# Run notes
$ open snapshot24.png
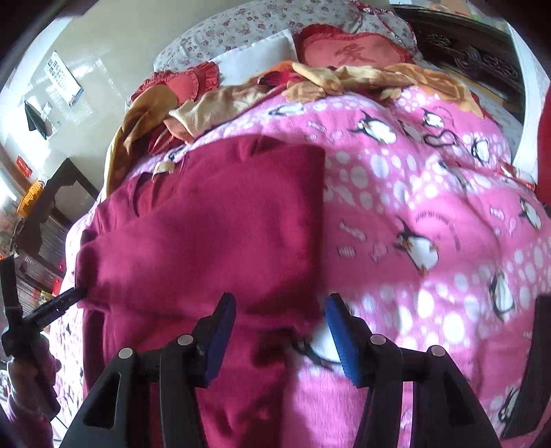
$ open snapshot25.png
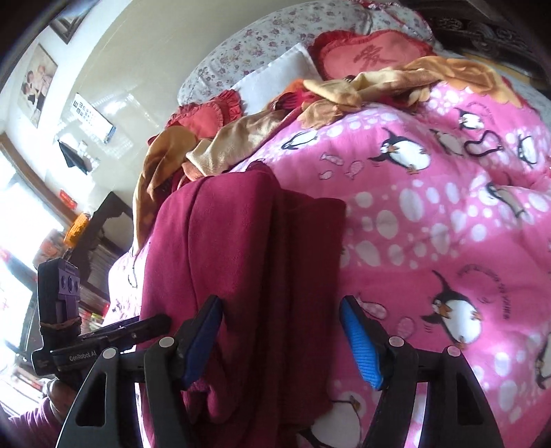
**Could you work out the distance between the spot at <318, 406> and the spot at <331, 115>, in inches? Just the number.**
11.3

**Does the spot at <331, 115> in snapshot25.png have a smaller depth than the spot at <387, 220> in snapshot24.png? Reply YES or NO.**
NO

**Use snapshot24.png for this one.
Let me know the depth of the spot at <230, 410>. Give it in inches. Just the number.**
4.6

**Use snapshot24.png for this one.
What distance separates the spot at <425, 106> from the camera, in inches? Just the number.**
9.9

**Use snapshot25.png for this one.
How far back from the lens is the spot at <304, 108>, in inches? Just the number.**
10.8

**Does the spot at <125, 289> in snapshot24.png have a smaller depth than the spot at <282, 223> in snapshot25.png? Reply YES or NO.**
NO

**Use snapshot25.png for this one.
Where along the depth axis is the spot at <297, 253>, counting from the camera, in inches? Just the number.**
5.3

